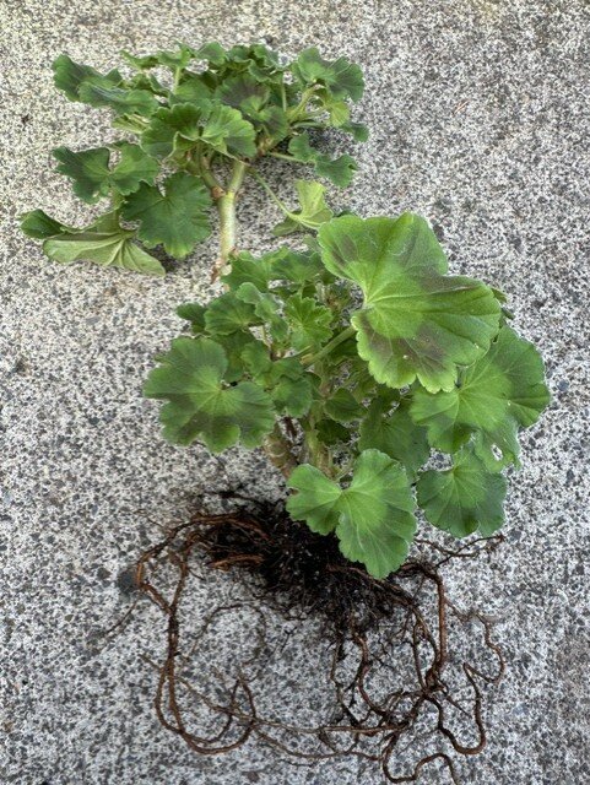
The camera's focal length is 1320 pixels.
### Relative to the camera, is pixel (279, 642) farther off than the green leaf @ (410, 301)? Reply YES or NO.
YES.

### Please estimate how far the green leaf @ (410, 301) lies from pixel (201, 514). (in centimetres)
The distance is about 18 centimetres.

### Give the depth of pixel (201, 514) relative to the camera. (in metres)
Pixel (201, 514) sits about 0.72 metres away.

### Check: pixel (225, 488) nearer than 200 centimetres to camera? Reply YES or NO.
YES.

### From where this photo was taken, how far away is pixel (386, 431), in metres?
Around 0.66 metres.

